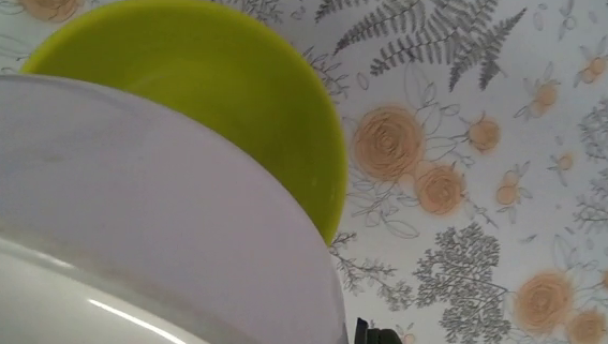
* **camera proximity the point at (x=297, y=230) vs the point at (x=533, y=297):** The point at (x=297, y=230).
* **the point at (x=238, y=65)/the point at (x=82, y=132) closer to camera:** The point at (x=82, y=132).
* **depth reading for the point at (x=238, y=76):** 18.4 cm.
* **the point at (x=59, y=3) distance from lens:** 21.4 cm.
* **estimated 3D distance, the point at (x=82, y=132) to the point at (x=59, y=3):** 17.8 cm.
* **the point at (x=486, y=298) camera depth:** 27.0 cm.
